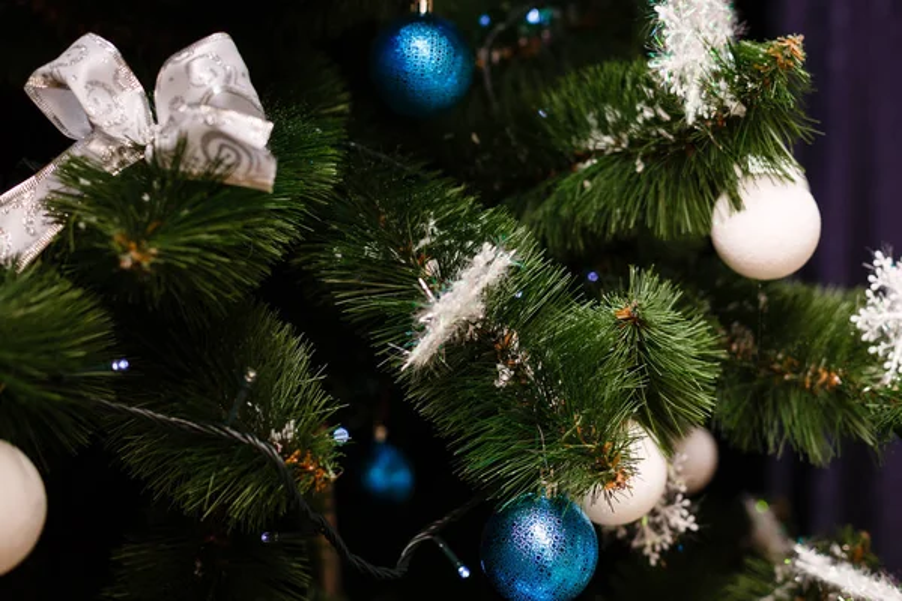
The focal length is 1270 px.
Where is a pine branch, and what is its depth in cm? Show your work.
Pixel: (520, 343)
Endpoints: (328, 205), (668, 433)
Size in pixels = sqrt((668 - 328)^2 + (433 - 205)^2) = 409 px
True size ≈ 21.5 cm
Distance from the camera = focal length * true size / size in pixels = 1270 * 21.5 / 409 = 66.8 cm
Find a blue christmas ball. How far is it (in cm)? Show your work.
Pixel: (421, 65)
Endpoints: (391, 26), (451, 105)
Size in pixels = sqrt((451 - 391)^2 + (105 - 26)^2) = 99 px
True size ≈ 6.1 cm
Distance from the camera = focal length * true size / size in pixels = 1270 * 6.1 / 99 = 78.3 cm
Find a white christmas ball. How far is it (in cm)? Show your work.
Pixel: (767, 227)
Endpoints: (722, 259), (814, 197)
Size in pixels = sqrt((814 - 722)^2 + (259 - 197)^2) = 111 px
True size ≈ 6.2 cm
Distance from the camera = focal length * true size / size in pixels = 1270 * 6.2 / 111 = 70.9 cm
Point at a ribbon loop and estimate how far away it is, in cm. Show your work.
Pixel: (92, 93)
Endpoints: (42, 66), (151, 123)
Size in pixels = sqrt((151 - 42)^2 + (123 - 66)^2) = 123 px
True size ≈ 6.4 cm
Distance from the camera = focal length * true size / size in pixels = 1270 * 6.4 / 123 = 66.1 cm
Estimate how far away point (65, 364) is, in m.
0.58
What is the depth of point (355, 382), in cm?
87.3
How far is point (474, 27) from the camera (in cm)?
93.9
